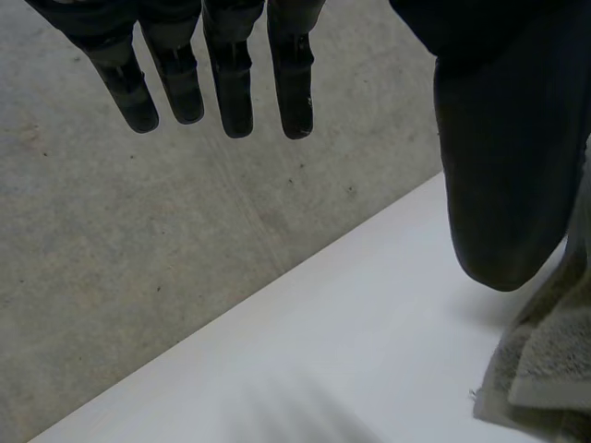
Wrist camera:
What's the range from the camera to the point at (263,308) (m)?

Approximately 0.584 m.

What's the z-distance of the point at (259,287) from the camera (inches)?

Approximately 27.2 in.

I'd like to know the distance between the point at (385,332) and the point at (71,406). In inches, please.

Approximately 20.9 in.

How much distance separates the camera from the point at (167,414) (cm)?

Approximately 40.8 cm.

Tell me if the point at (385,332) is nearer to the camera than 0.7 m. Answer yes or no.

Yes.

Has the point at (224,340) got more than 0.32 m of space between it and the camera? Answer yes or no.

Yes.

